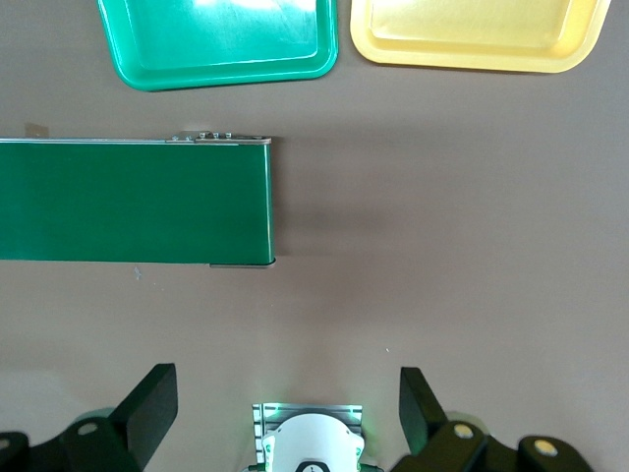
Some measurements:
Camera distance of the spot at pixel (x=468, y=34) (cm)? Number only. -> 42.5
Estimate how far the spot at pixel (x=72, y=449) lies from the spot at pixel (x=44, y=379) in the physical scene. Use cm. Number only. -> 73.1
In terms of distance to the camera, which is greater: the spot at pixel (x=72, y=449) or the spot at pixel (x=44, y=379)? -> spot at pixel (x=44, y=379)
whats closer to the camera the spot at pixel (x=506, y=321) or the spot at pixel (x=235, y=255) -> spot at pixel (x=235, y=255)
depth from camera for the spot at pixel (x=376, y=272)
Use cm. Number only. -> 56.1
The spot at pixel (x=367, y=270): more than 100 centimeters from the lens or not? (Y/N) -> N
